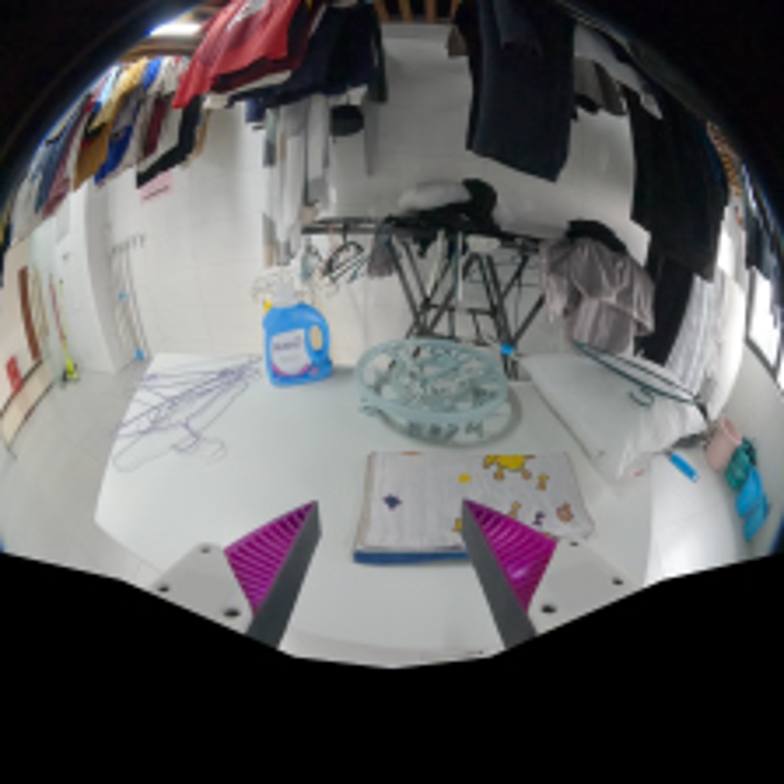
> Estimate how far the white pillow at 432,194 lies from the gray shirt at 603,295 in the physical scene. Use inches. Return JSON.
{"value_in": 32.4}
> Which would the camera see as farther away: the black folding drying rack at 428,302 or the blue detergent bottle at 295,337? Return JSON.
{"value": "black folding drying rack"}
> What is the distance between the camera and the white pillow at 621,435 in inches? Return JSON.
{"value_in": 16.2}
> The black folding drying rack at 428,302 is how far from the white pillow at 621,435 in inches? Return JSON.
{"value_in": 53.0}
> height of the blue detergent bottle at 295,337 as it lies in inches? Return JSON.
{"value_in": 7.8}
